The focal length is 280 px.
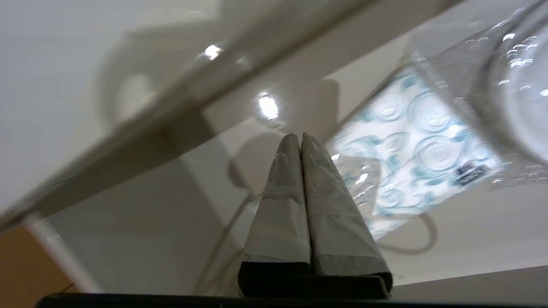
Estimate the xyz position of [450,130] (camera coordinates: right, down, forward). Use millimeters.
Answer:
(122, -19, 189)

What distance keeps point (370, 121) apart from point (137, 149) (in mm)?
226

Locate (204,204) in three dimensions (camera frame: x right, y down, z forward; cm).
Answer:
(-8.4, 5.6, 33.5)

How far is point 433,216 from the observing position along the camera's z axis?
0.24m

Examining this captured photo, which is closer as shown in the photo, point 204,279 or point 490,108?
point 490,108

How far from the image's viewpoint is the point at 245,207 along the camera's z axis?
325mm

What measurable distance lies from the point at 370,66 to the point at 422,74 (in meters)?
0.04

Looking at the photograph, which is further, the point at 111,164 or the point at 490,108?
the point at 111,164

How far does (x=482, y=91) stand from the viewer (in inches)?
7.45

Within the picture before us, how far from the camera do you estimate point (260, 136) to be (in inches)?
11.14

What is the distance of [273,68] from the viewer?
0.831ft

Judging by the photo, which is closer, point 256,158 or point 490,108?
point 490,108

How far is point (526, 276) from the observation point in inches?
9.05

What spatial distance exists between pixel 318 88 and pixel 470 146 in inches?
4.89

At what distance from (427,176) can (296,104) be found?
0.411ft

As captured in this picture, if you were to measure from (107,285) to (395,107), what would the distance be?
0.26 m

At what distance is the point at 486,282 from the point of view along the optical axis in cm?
24.2

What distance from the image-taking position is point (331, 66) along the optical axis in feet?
0.78

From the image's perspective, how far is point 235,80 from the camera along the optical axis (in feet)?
0.87

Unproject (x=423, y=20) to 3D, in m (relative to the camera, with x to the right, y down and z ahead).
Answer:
(0.112, -0.104, 0.205)

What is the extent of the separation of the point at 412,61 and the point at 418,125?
48 mm
